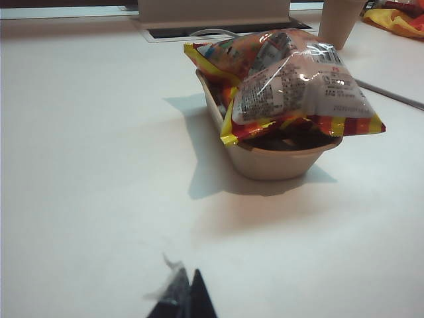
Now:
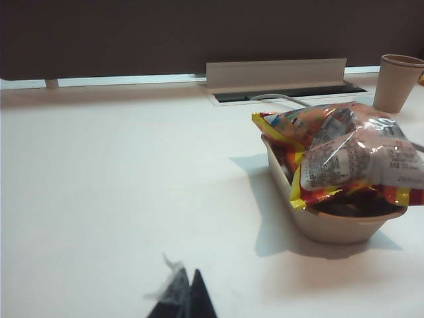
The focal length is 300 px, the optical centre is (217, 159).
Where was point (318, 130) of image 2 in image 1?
[254, 60]
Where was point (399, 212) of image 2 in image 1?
[334, 144]
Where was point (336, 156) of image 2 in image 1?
[269, 85]
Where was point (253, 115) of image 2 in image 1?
[185, 46]
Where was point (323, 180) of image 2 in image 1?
[256, 112]
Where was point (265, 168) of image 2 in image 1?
[202, 109]
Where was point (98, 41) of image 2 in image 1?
out of view
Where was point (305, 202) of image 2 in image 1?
[236, 137]
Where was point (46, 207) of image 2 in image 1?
out of view
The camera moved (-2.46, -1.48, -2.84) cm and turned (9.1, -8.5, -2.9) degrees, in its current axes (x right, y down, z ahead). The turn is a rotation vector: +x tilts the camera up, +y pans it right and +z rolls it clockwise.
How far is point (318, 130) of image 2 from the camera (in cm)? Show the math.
In image 1: (254, 60)
Lens distortion: small
With the camera's turn undone = (254, 60) rotated by (-9.1, 8.5, 2.9) degrees = (302, 112)
Shift in y = 112 - 130 = -18 px
Pixels from centre = 112 - 159 = -47 px
Depth = (focal length · move down - pixels from centre · move ahead) / shift = (300 · (-1.48) - (-47) · (-2.84)) / (-18) = (-444 - 133.48) / (-18) = -577.48 / (-18) = 32.1 cm
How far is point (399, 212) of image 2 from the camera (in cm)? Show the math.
In image 1: (334, 144)
Lens distortion: small
With the camera's turn undone = (334, 144) rotated by (-9.1, 8.5, 2.9) degrees = (389, 200)
Shift in y = 200 - 212 = -12 px
Pixels from centre = 200 - 159 = 41 px
Depth = (focal length · move down - pixels from centre · move ahead) / shift = (300 · (-1.48) - 41 · (-2.84)) / (-12) = (-444 - (-116.44)) / (-12) = -327.56 / (-12) = 27.3 cm
